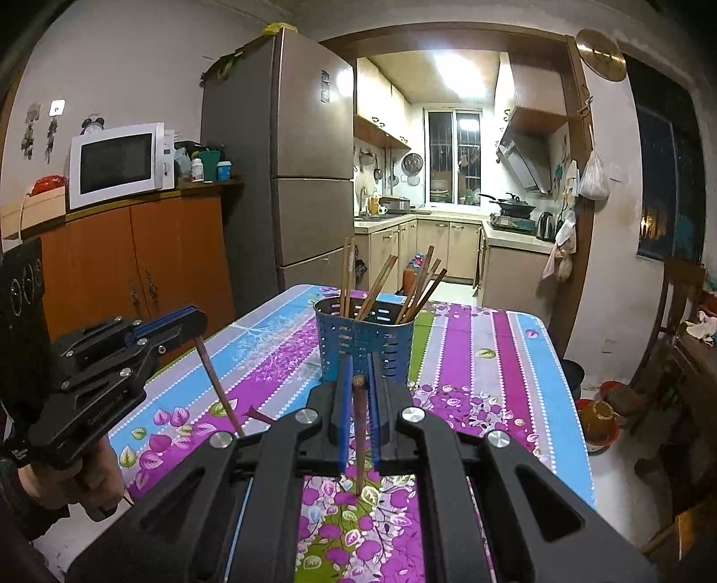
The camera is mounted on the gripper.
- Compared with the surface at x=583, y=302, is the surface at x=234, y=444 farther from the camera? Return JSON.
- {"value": false}
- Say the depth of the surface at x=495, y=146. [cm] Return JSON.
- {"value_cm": 263.2}
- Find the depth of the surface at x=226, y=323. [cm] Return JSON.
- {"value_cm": 110.8}
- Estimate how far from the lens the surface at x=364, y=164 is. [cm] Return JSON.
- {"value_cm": 280.1}
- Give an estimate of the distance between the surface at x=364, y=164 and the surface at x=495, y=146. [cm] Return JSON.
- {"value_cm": 160.4}
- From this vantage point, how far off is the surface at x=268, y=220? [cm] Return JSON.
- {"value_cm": 100.2}
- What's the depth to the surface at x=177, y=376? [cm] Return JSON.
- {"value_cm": 43.8}
